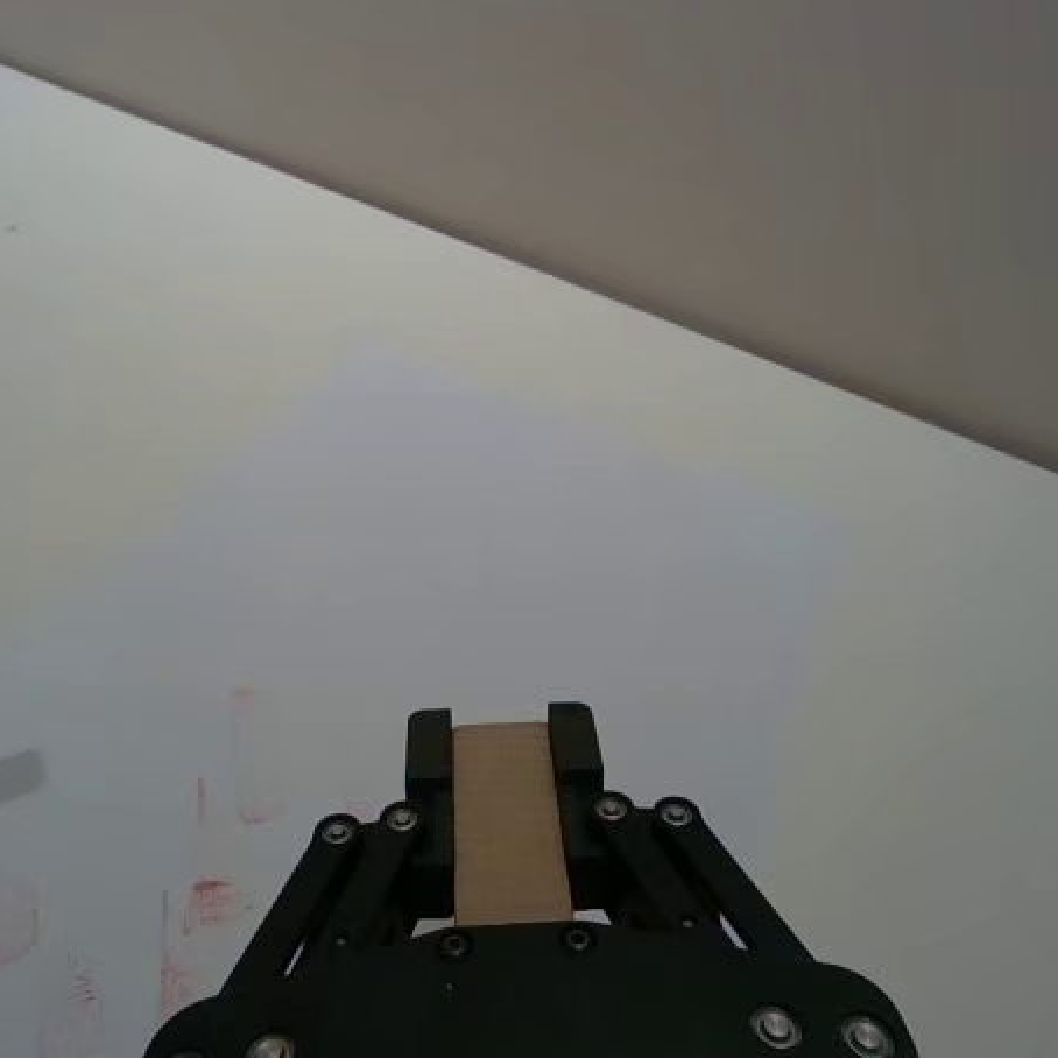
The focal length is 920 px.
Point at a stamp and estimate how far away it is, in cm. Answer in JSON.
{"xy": [509, 823], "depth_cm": 15.4}
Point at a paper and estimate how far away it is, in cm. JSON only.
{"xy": [527, 546], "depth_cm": 32.7}
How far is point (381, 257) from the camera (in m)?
0.45
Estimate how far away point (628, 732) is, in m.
0.28
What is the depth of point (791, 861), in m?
0.25
